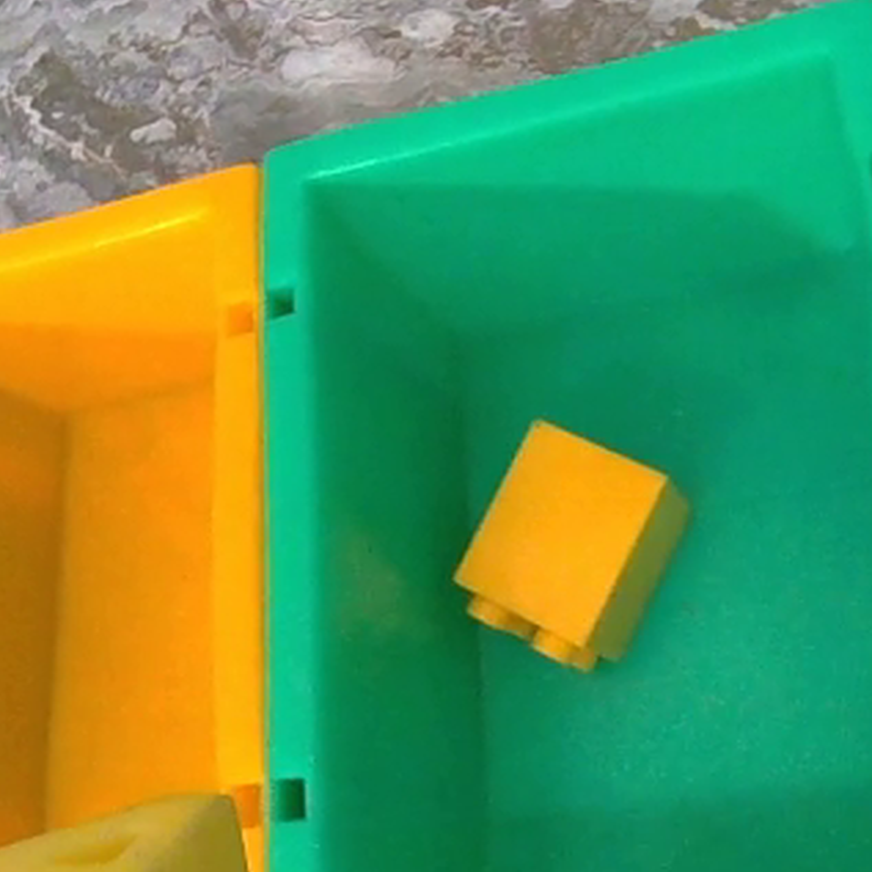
<question>Would the square yellow brick located at x=565, y=562 go between two walls 3 cm apart?</question>
<answer>nope</answer>
<question>Which lies at a shorter distance from the camera: the orange bin located at x=1, y=650 or the square yellow brick located at x=565, y=562? Answer in a sentence.</question>
<answer>Of the two, the orange bin located at x=1, y=650 and the square yellow brick located at x=565, y=562, the one nearest the camera is the square yellow brick.</answer>
<question>Estimate how far the orange bin located at x=1, y=650 lies from the square yellow brick located at x=565, y=562 in the physical scene. Use cm. Answer in a sentence.</question>
<answer>Taking depth into account, the square yellow brick located at x=565, y=562 and the orange bin located at x=1, y=650 are 14.3 cm apart.</answer>
